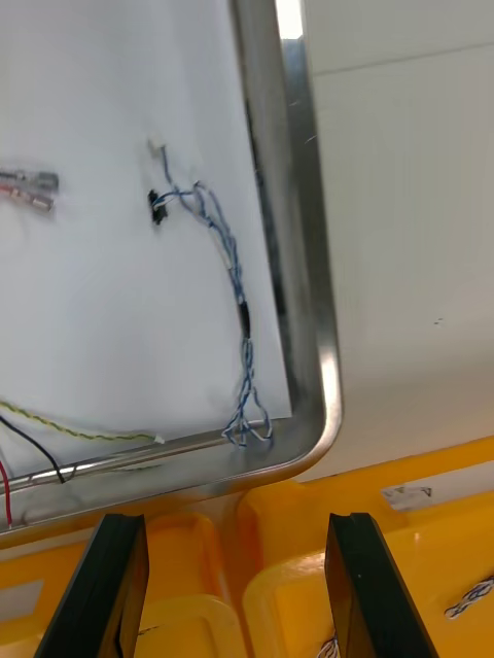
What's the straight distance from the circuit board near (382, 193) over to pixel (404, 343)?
The camera can't see the circuit board from here.
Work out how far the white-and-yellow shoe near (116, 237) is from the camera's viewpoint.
I don't see the white-and-yellow shoe anywhere in the frame.
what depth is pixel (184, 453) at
0.231 m.
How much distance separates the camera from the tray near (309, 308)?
0.195 m.
